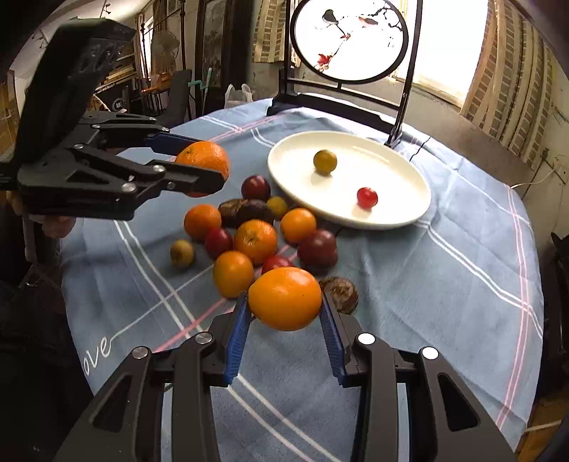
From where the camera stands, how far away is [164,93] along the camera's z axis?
227.6cm

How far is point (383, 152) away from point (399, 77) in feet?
2.88

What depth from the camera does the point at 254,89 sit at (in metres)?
1.40

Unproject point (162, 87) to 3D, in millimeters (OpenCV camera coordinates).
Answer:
(-1614, -2018, 1975)

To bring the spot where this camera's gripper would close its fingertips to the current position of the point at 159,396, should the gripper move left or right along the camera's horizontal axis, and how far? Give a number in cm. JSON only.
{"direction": "left", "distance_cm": 4.8}

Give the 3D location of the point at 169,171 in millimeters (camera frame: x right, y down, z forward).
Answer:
(-72, -44, 116)

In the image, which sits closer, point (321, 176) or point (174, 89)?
point (321, 176)

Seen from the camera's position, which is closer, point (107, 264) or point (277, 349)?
point (277, 349)

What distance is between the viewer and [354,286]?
19.2 cm

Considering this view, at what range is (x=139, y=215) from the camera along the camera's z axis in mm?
261

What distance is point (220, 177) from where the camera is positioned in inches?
5.53

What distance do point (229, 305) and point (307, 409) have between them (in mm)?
115

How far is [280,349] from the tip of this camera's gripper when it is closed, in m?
0.07

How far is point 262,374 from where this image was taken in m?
0.15

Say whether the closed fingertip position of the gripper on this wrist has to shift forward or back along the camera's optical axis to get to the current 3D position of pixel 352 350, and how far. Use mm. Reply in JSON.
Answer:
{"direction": "back", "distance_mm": 57}

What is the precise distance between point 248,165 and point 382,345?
0.34m

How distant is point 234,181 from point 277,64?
1.45 metres

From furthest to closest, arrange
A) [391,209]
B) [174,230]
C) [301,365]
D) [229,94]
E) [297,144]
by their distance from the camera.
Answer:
[229,94] > [297,144] > [391,209] > [174,230] > [301,365]

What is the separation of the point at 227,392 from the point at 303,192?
25.6 centimetres

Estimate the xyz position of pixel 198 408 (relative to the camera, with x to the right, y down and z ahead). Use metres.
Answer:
(-0.025, 0.046, 0.044)

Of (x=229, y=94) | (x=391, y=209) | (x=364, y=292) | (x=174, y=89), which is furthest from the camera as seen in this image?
(x=174, y=89)

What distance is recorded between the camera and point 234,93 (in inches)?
45.17

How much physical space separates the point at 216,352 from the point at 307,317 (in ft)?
0.16

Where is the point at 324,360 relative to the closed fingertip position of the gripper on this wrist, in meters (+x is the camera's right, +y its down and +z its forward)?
(0.031, 0.063, 0.033)

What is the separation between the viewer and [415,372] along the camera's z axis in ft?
0.19

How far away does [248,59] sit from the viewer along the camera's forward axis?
3.974ft
